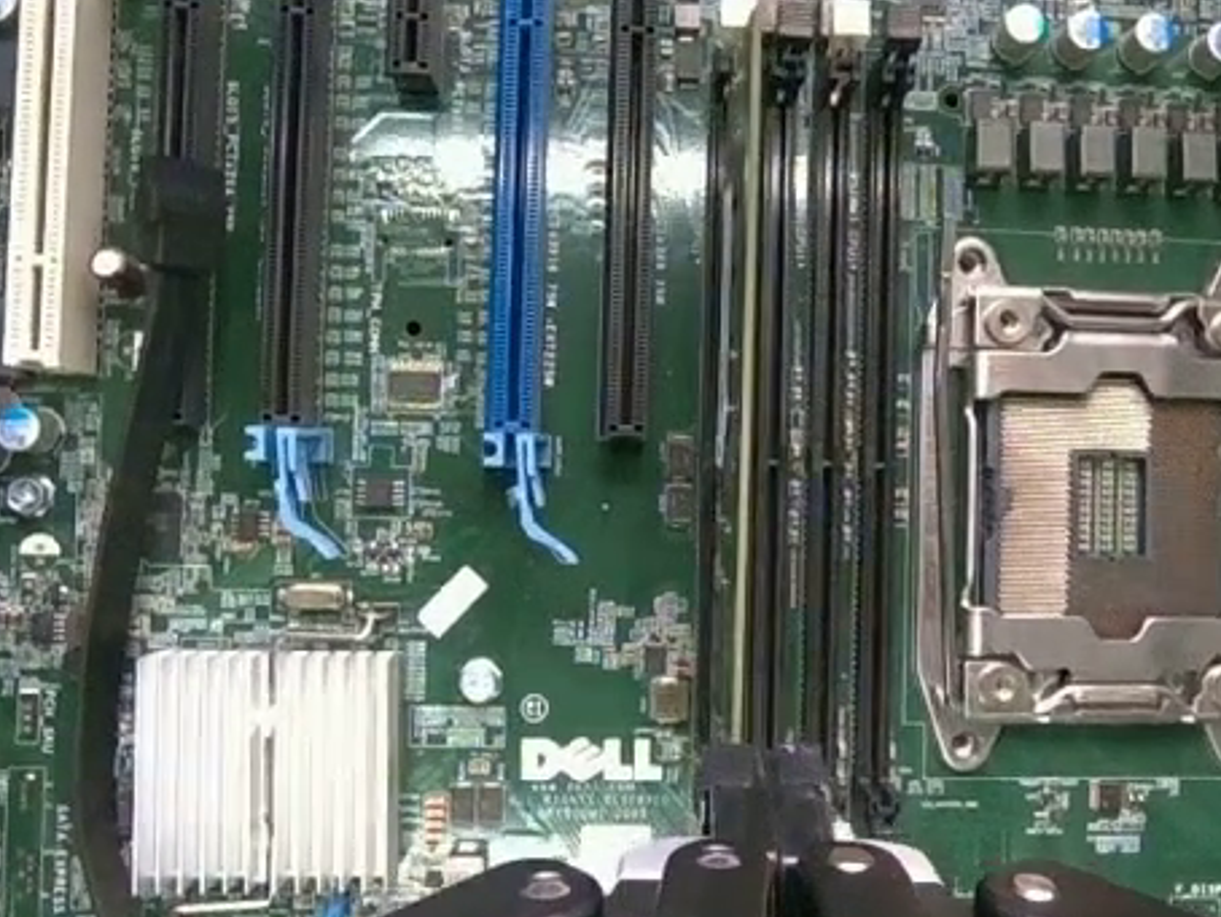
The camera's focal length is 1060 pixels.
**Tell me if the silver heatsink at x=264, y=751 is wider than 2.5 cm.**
Yep.

